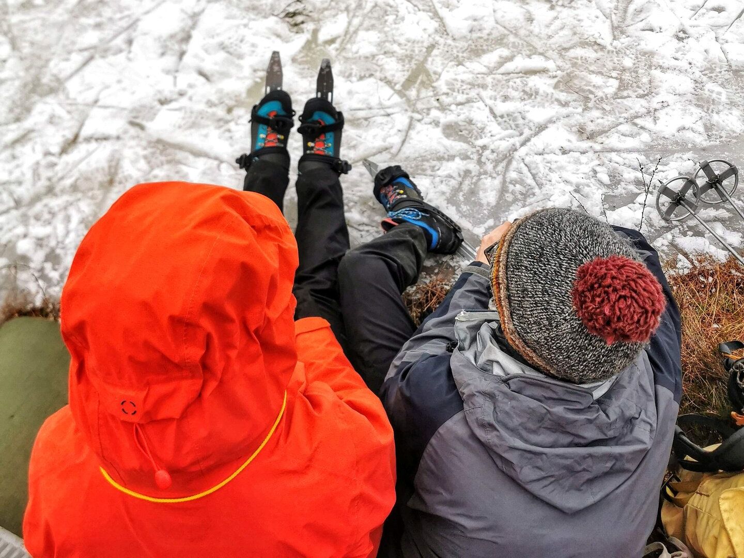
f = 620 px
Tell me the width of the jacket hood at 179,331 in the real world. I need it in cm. 30.3 cm.
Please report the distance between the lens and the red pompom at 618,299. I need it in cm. 63.9 cm.
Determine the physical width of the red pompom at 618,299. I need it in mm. 103 mm.
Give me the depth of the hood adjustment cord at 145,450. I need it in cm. 61.2 cm.
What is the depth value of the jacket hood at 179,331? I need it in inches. 22.2 in.
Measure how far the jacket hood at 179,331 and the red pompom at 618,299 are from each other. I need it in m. 0.437 m.
